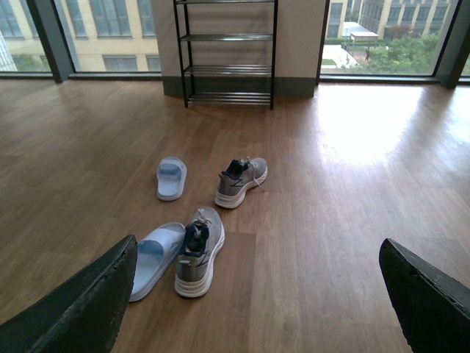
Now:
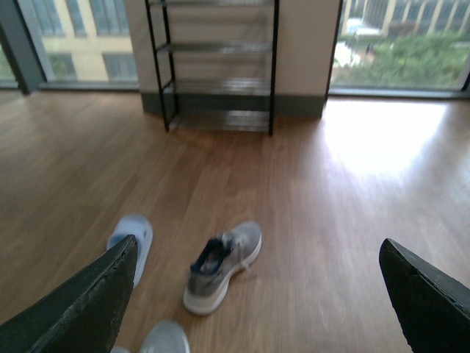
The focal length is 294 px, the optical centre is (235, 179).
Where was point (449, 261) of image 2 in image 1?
hidden
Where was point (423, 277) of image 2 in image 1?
on the gripper
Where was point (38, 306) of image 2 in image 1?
on the gripper
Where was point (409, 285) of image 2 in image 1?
on the gripper
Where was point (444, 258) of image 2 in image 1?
hidden
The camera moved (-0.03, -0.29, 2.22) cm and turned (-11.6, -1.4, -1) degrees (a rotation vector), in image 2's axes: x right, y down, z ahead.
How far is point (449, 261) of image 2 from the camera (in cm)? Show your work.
Same point in image 1: hidden, so can't triangulate
Depth ~ 71.2 cm
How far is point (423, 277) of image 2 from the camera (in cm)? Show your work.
Same point in image 1: it moves with the camera, so can't triangulate
Depth ~ 7.9 cm
